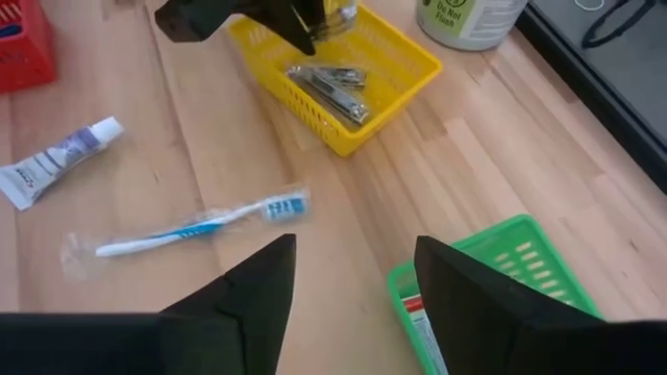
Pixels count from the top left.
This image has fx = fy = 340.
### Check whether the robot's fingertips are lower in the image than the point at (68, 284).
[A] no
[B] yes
A

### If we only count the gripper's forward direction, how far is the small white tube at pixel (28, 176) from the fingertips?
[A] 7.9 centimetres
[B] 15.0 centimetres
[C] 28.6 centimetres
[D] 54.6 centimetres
B

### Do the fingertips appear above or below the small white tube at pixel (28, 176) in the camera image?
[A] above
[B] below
B

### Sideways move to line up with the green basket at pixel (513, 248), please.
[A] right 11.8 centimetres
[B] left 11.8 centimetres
A

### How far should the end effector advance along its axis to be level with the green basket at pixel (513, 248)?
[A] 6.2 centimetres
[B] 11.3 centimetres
B

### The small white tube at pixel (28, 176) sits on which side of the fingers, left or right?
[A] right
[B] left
B

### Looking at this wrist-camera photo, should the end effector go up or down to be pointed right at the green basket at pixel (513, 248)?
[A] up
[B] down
B

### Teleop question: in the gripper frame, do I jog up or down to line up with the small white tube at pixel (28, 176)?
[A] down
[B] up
A

